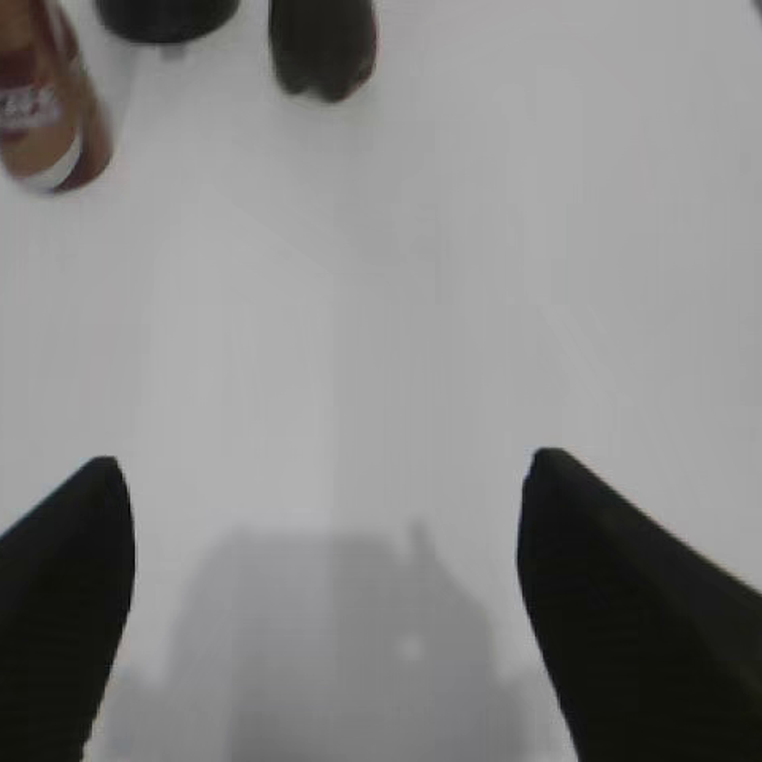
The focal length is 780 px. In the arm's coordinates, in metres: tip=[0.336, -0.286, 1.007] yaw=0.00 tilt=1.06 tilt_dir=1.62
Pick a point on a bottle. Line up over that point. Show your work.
Bottle: pixel (18, 59)
Spot straight below the gripper: (367, 716)
Offset right in the image: about -0.124 m
Offset up in the image: about 0.226 m
Image right, in the arm's axes = (cos(yaw), sin(yaw)) = (cos(0.00), sin(0.00)) = (1.000, 0.000)
Image up, in the arm's axes = (-sin(yaw), cos(yaw)) = (0.000, 1.000)
Move = offset right * image right + offset up * image up = -0.124 * (1.000, 0.000) + 0.226 * (0.000, 1.000) = (-0.124, 0.226) m
Goal = tip + move = (0.336, -0.286) + (-0.124, 0.226) = (0.212, -0.060) m
Length of the move = sqrt((-0.124)^2 + 0.226^2) = 0.258 m
Lined up before the move (within 0.02 m)? 0.258 >= 0.02, so no
